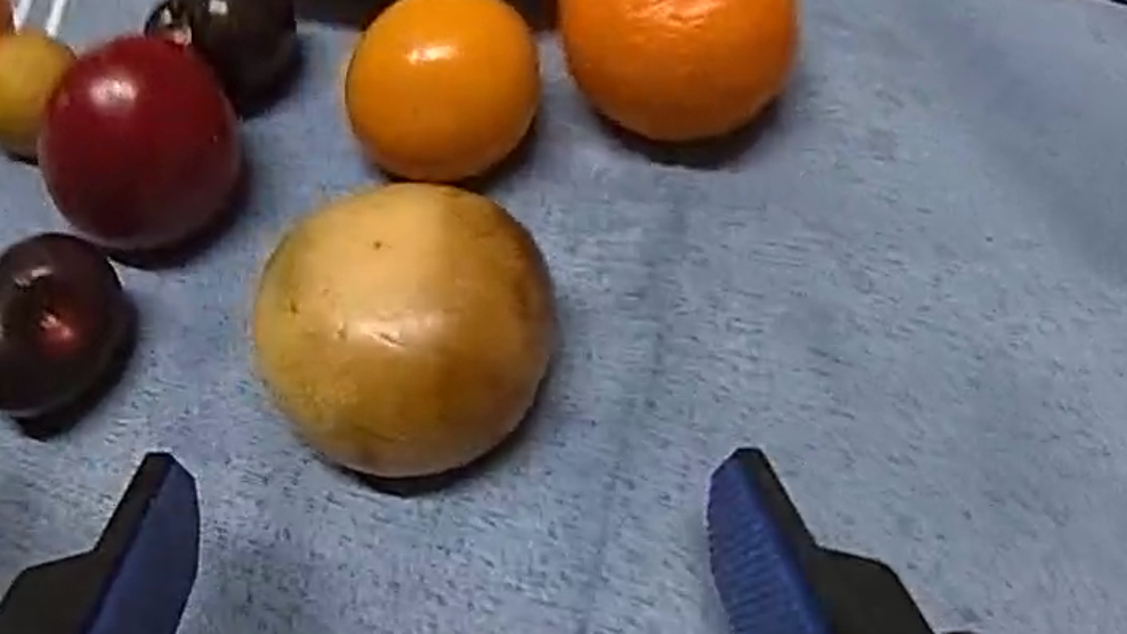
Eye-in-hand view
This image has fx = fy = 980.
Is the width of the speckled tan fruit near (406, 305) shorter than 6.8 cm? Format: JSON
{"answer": true}
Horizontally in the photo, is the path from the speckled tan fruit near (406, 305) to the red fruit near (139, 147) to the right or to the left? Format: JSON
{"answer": "left"}
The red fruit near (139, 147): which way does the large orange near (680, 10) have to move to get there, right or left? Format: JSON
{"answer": "left"}
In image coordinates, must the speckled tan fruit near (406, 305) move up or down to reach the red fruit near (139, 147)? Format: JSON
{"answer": "up"}
